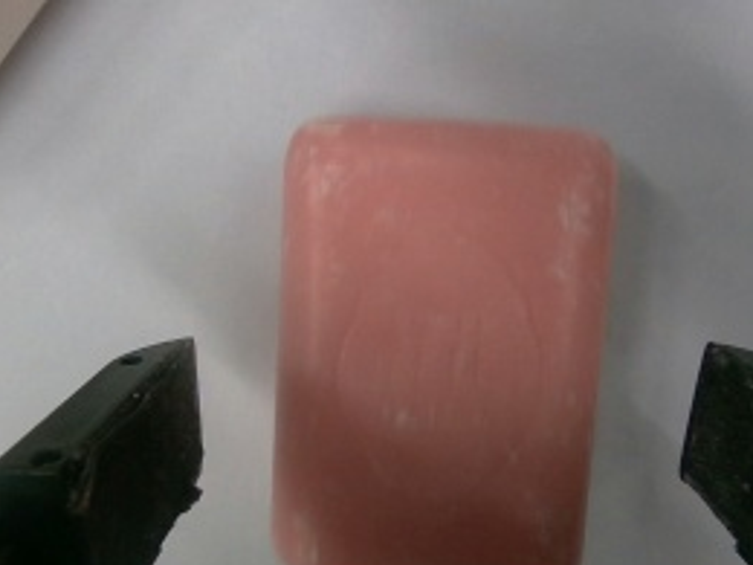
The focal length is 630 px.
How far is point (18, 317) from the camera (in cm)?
13.3
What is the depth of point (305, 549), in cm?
10.7
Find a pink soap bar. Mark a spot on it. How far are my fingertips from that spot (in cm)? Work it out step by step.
Where the fingertips would meet: at (428, 384), depth ~ 11.2 cm
Pink soap bar: at (444, 268), depth ~ 9.9 cm
Ahead = object depth - fingertip depth = 9.9 - 11.2 = -1.3 cm
Right of the fingertips ~ 0.2 cm
Down from the fingertips ~ -1.9 cm
Distance = sqrt(ahead**2 + right**2 + down**2) = sqrt((-1.3)**2 + 0.2**2 + (-1.9)**2) = 2.3 cm
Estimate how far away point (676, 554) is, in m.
0.134
